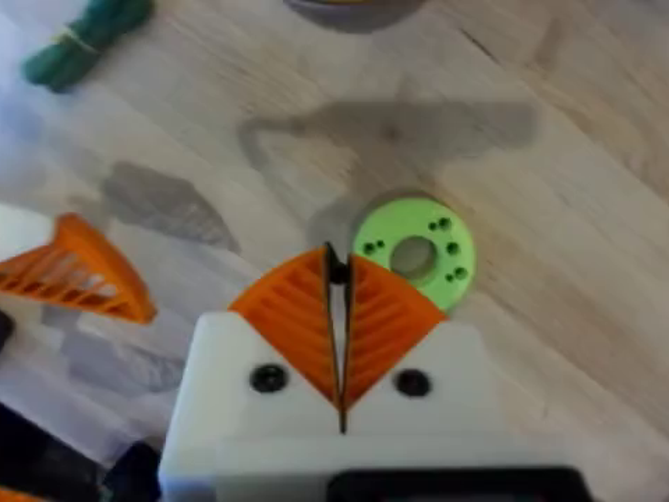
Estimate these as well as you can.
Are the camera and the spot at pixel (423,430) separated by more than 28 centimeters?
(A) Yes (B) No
(B)
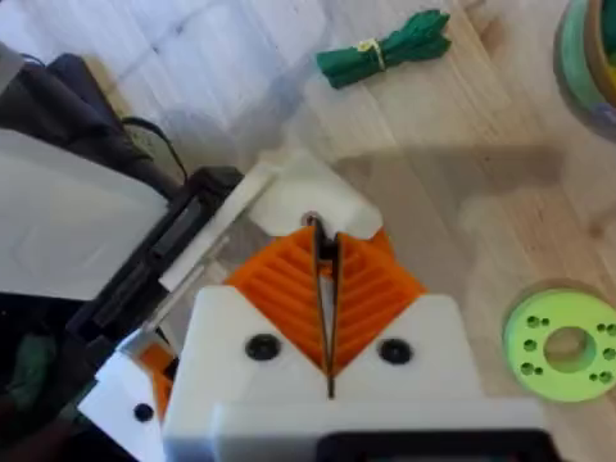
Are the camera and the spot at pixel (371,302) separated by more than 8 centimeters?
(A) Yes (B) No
(A)
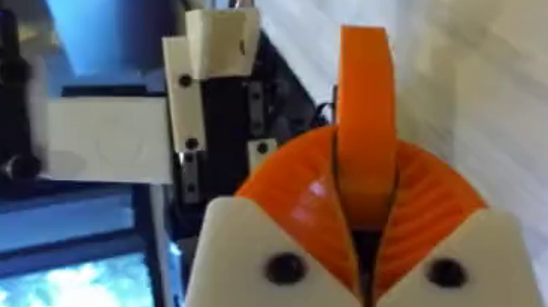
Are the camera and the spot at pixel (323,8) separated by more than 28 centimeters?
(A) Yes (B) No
(A)
